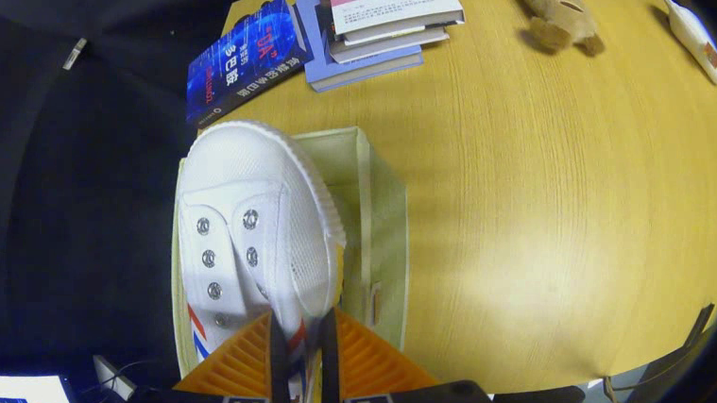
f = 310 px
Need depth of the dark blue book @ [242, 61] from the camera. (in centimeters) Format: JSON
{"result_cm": 44}
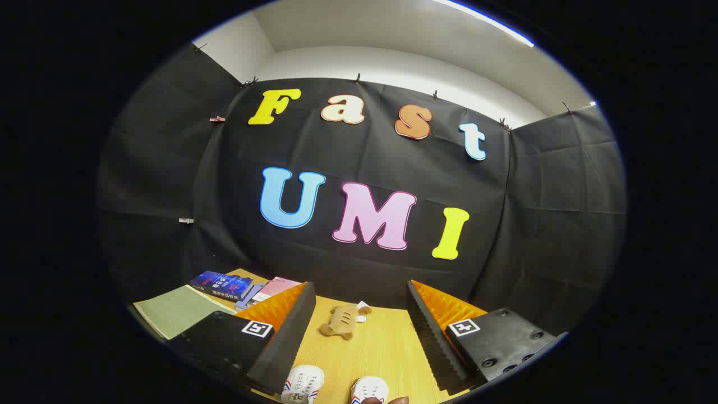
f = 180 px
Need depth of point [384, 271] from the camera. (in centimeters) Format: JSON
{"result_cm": 86}
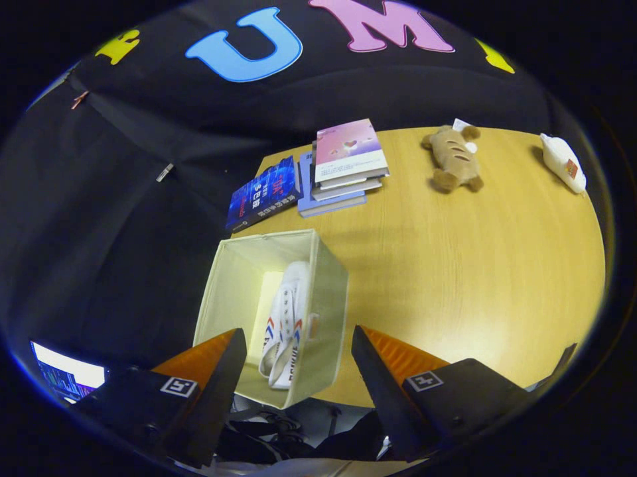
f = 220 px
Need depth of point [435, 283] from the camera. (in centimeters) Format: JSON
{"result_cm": 35}
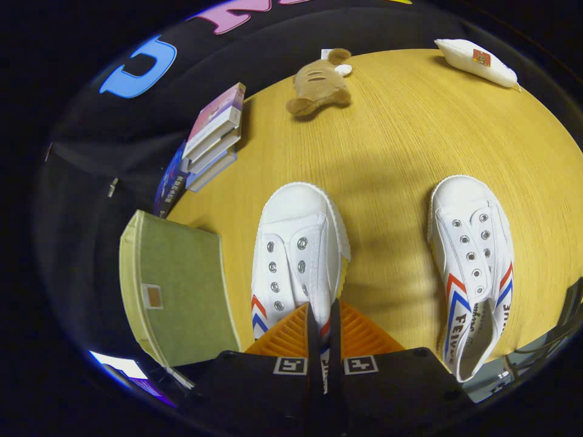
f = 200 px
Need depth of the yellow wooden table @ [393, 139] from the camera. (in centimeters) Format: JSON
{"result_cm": 23}
